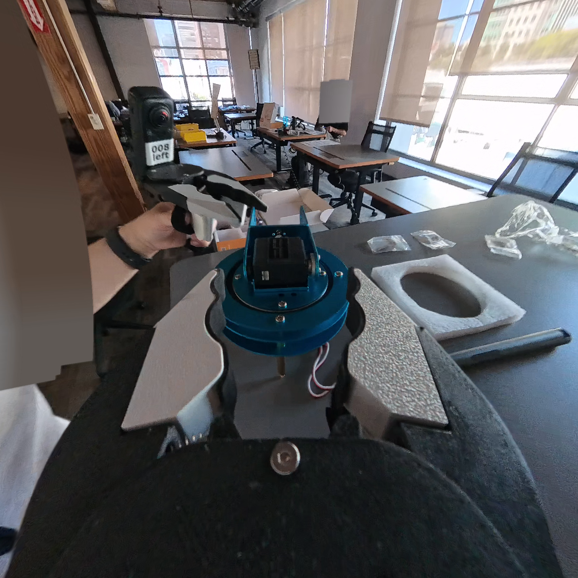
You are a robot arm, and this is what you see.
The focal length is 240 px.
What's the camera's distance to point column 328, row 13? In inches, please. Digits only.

184.1

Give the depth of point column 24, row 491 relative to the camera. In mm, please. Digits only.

172

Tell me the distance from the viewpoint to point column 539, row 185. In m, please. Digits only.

1.898

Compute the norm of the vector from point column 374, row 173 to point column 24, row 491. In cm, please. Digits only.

318.0

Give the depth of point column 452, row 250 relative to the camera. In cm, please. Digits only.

37.7

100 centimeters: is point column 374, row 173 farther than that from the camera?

yep

